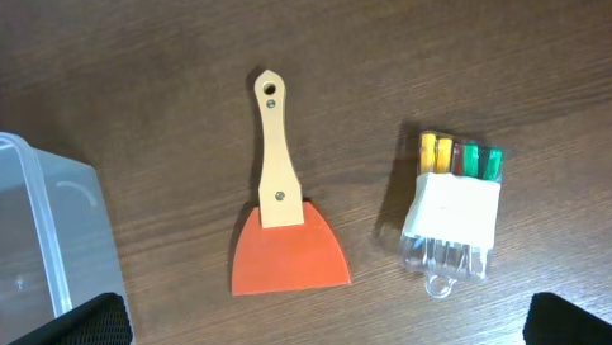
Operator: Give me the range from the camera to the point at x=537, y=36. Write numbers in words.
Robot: Thirty-five centimetres
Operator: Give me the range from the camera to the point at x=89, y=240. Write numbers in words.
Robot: Thirty-one centimetres
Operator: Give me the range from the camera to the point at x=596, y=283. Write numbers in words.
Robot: Thirty-three centimetres
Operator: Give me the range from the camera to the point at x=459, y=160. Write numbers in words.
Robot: Thirty-three centimetres
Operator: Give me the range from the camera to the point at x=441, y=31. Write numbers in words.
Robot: Thirty-six centimetres
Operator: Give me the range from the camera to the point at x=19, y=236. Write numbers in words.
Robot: Thirty-six centimetres
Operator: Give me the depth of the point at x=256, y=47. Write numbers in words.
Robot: Thirty-six centimetres
